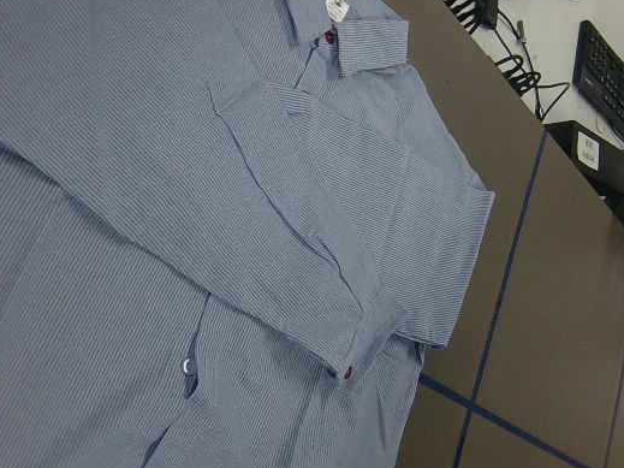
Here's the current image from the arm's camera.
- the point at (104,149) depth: 38.6cm
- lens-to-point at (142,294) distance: 40.8cm
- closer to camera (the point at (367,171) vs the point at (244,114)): The point at (244,114)
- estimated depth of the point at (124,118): 39.6cm
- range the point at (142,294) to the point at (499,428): 51.8cm
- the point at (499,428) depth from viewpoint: 71.9cm
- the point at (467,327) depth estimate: 67.7cm
